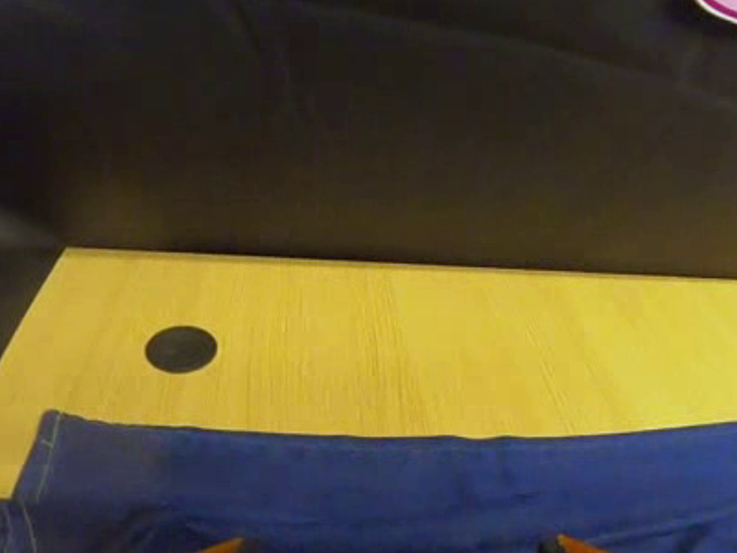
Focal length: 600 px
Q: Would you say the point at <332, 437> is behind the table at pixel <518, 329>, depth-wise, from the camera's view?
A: No.
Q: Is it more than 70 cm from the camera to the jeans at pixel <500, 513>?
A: No.
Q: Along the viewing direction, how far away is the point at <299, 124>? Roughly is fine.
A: Roughly 39 cm from the viewpoint.
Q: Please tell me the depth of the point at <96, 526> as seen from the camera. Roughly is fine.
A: Maybe 29 cm.
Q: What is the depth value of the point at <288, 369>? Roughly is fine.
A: Depth: 42 cm.
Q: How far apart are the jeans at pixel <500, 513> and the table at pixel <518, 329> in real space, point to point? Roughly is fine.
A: Somewhere around 20 cm.
